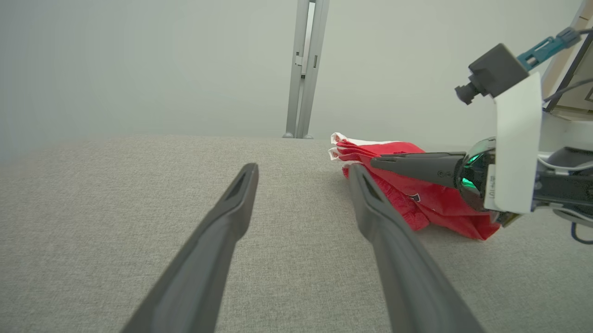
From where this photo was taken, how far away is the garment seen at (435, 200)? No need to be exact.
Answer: 25 cm.
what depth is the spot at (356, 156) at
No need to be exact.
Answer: 29 cm.
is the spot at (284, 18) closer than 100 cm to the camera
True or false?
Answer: True.
